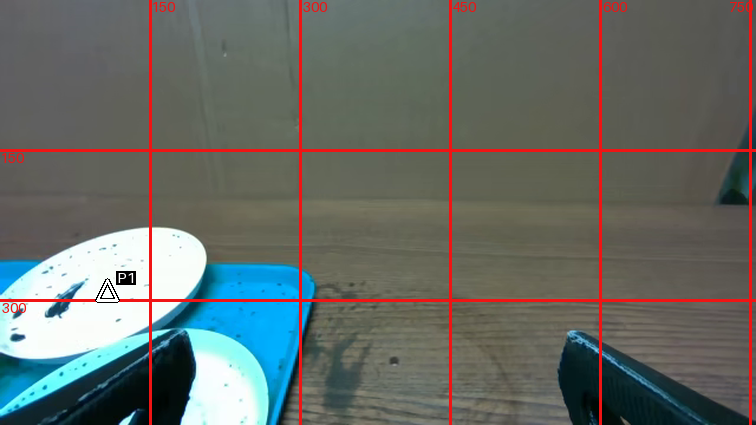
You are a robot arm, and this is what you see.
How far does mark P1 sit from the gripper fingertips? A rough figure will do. about 41cm
